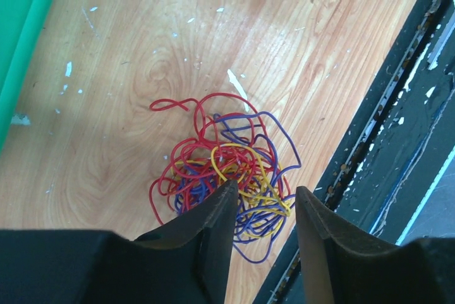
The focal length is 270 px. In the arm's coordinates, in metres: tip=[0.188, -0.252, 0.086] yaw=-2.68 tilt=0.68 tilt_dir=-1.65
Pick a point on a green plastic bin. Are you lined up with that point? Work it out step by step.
Green plastic bin: at (19, 14)
Going straight down, the gripper lands at: (240, 161)
Gap right in the image ≈ -0.103 m
Gap up in the image ≈ 0.085 m
Image right, in the arm's axes = (cos(yaw), sin(yaw)) = (cos(-2.68), sin(-2.68)) = (-0.895, -0.445)
Image up, in the arm's axes = (-sin(yaw), cos(yaw)) = (0.445, -0.895)
Move = gap right × image right + gap up × image up = -0.103 × (-0.895, -0.445) + 0.085 × (0.445, -0.895) = (0.130, -0.030) m
New position = tip + move = (0.188, -0.252) + (0.130, -0.030) = (0.318, -0.282) m
Distance to move = √(0.130² + (-0.030)²) = 0.133 m
Lined up (within 0.02 m)? 0.133 ≥ 0.02, so no
